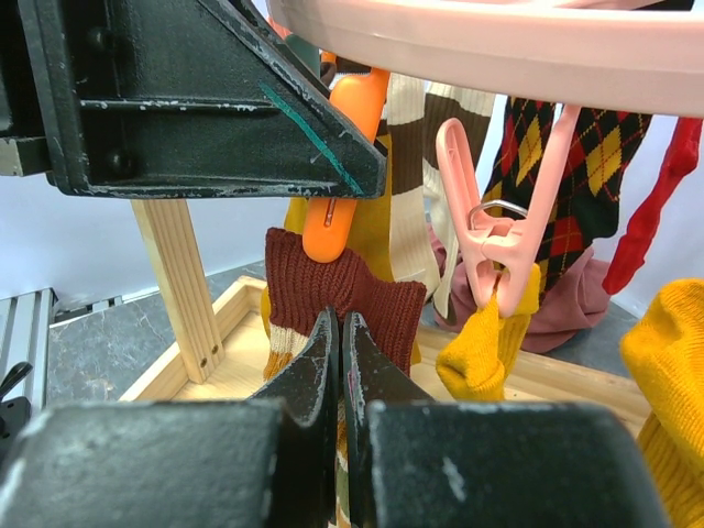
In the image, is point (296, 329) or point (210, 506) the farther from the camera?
point (296, 329)

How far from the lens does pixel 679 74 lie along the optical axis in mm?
76

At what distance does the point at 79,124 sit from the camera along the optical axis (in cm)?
10.5

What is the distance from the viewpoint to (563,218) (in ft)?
1.253

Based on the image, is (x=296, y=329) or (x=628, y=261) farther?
(x=628, y=261)

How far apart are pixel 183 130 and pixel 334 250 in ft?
0.190

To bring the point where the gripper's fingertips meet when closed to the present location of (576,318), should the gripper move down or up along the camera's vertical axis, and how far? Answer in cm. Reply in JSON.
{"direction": "down", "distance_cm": 4.0}

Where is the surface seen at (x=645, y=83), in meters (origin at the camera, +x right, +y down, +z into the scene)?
(0.055, -0.034, 0.079)

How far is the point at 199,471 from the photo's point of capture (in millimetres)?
31

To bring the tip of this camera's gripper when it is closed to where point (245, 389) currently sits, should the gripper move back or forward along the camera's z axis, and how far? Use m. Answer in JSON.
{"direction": "forward", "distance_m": 0.328}

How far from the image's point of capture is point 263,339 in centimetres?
53.6

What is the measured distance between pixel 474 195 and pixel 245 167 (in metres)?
0.090

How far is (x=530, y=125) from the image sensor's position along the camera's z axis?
0.347 meters

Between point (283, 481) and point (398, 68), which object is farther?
point (398, 68)

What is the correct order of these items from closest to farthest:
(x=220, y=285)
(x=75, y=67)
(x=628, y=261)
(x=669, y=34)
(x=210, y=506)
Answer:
(x=210, y=506) → (x=669, y=34) → (x=75, y=67) → (x=628, y=261) → (x=220, y=285)

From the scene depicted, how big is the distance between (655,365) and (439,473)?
0.119m

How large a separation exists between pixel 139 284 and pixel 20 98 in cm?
64.6

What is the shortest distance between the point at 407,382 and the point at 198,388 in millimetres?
442

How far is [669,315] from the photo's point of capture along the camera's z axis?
0.123m

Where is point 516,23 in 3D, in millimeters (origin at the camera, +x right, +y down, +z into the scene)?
(33, -47, 83)

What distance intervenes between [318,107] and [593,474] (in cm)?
10.4

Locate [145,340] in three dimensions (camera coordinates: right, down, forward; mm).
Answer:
(-261, 96, 547)

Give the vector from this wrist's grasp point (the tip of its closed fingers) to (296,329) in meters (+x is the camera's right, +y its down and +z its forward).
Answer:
(-0.018, 0.003, 0.010)

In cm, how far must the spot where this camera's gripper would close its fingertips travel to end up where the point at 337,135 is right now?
6.4

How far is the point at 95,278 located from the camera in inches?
25.71

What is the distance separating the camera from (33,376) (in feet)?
1.621

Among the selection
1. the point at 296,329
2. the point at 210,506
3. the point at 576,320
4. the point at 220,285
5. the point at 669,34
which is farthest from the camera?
the point at 220,285
